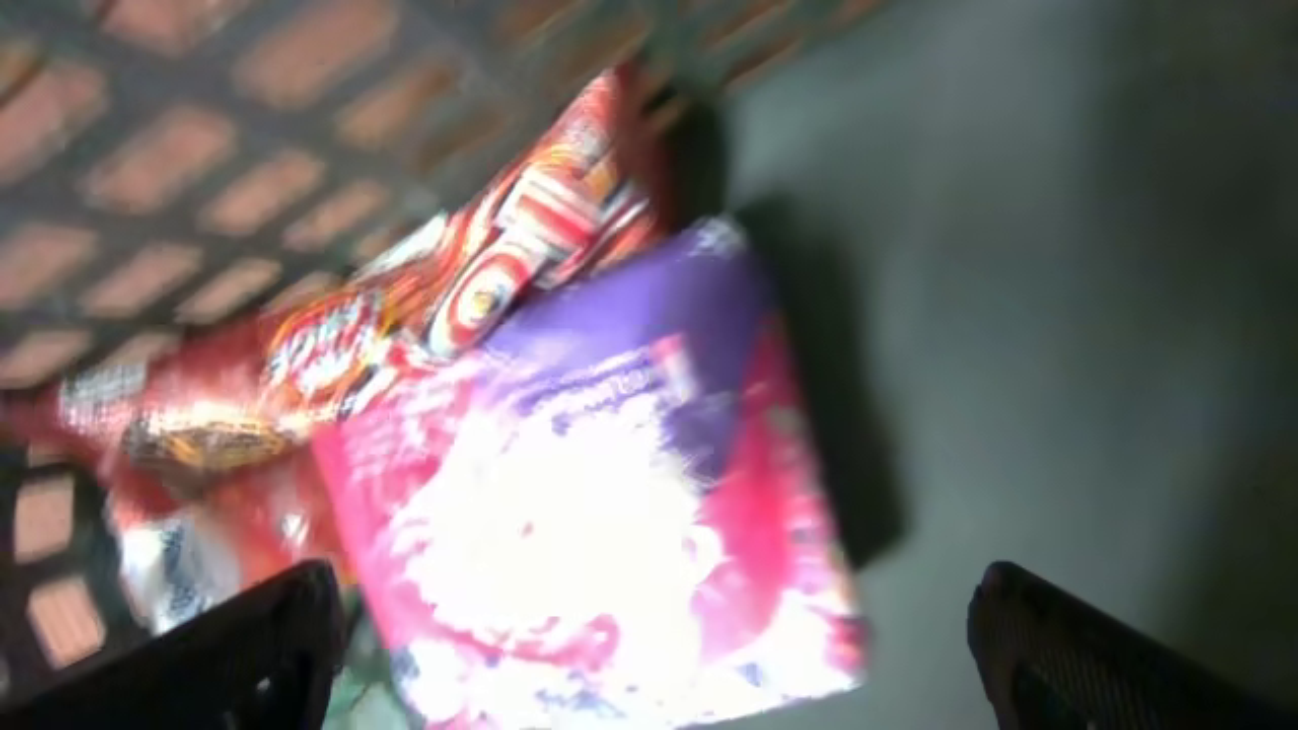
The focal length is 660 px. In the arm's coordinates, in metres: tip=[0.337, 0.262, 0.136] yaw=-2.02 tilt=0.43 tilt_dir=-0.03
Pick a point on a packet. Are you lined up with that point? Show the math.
Packet: at (583, 514)
Spot straight below the gripper: (713, 452)
Error right in the image ≈ -0.027 m
Error up in the image ≈ -0.006 m
Image right, in the arm's axes = (cos(yaw), sin(yaw)) = (cos(-2.02), sin(-2.02)) = (-0.434, -0.901)
Image up, in the arm's axes = (-sin(yaw), cos(yaw)) = (0.901, -0.434)
Move = error right * image right + error up * image up = -0.027 * (-0.434, -0.901) + (-0.006) * (0.901, -0.434) = (0.006, 0.027) m
New position = tip + move = (0.337, 0.262) + (0.006, 0.027) = (0.343, 0.289) m
Distance to move = sqrt(0.006^2 + 0.027^2) = 0.028 m
Lined up (within 0.02 m)? 0.028 >= 0.02, so no
